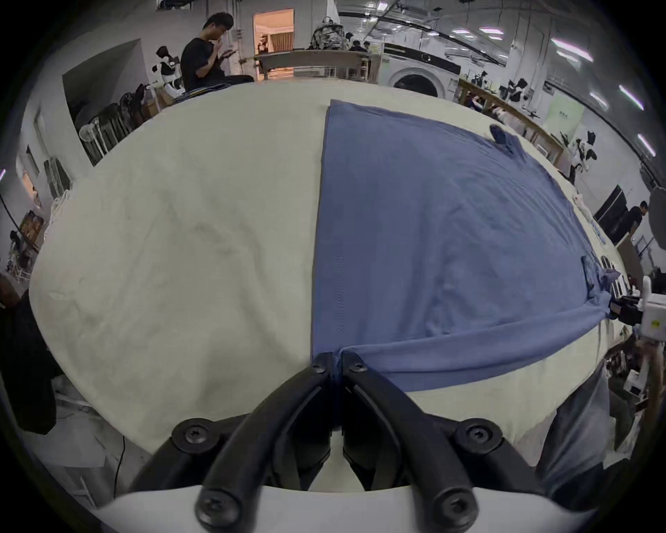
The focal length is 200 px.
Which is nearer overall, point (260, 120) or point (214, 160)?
point (214, 160)

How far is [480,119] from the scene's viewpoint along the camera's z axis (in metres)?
0.518

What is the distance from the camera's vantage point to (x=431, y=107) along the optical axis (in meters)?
0.441

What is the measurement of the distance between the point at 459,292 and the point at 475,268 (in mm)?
42

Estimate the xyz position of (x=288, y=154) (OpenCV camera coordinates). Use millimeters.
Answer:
(-54, -134, 208)

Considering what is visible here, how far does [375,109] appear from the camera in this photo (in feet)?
1.065

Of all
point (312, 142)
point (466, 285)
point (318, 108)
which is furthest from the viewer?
point (318, 108)

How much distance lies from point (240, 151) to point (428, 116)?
0.454m

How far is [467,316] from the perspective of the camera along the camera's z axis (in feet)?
0.567

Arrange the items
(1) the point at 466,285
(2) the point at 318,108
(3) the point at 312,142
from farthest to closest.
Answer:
(2) the point at 318,108, (3) the point at 312,142, (1) the point at 466,285

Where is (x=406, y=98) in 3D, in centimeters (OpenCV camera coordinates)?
(24.0, -55.0, 46.3)

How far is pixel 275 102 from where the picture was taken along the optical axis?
1.083ft

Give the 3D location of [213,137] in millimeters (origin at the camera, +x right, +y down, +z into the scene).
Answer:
(-193, -209, 236)

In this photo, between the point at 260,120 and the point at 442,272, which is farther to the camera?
the point at 260,120

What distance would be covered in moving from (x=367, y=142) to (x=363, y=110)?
163mm

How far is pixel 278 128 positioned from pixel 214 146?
99mm

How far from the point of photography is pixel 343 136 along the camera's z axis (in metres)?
0.243

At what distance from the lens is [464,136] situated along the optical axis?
0.320 metres

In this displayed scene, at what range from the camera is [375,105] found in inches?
13.87

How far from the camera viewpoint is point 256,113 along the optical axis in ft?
0.950

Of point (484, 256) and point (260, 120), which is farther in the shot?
point (260, 120)

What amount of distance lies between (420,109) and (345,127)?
34.2 centimetres

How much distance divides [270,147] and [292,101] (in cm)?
25.2
